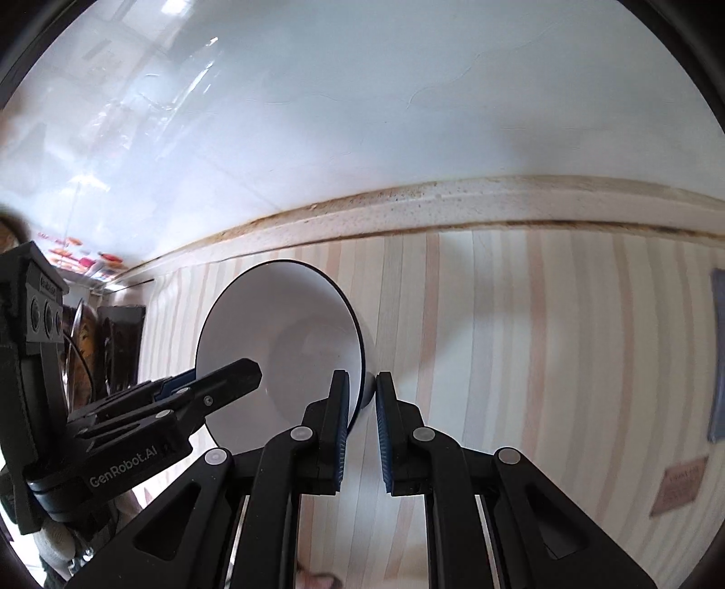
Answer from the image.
Q: i need the depth for point column 412, row 421
Measure in cm. Format: JSON
A: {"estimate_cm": 8.1}
Q: Point column 385, row 349 vs point column 444, row 451: is the first one farther from the camera? Format: JSON
A: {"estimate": true}
Q: Can you tell if point column 228, row 437 is closer to the camera than point column 478, row 279? Format: JSON
A: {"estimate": true}
Q: the depth at point column 414, row 446 in cm? Format: JSON
A: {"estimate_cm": 6.8}
Q: What distance is point column 184, row 180 from the camera at in cm? Format: JSON
A: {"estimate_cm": 18.5}
Q: how far point column 478, row 279 from point column 228, row 437
Measure in cm. Format: JSON
A: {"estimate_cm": 19.8}
Q: how far point column 414, row 446 from point column 385, row 349
Measure in cm. Format: JSON
A: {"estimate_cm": 14.5}
